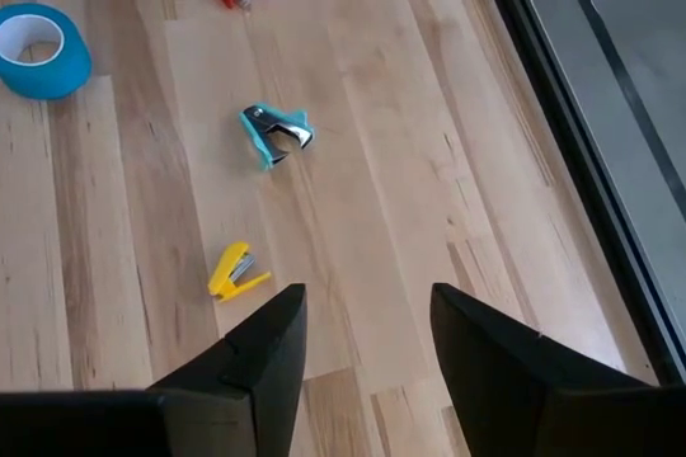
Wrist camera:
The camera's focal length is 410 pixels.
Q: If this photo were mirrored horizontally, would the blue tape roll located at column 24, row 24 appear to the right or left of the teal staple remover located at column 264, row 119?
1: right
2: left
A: 1
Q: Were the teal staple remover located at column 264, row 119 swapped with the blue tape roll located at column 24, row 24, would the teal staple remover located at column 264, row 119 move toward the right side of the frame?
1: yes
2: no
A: 2
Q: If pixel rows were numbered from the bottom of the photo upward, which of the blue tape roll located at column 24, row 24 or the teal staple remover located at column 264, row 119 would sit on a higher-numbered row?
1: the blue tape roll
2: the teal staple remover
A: 1
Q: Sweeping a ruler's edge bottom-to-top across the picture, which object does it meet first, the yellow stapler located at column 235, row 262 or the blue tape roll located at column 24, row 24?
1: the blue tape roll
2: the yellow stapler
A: 2
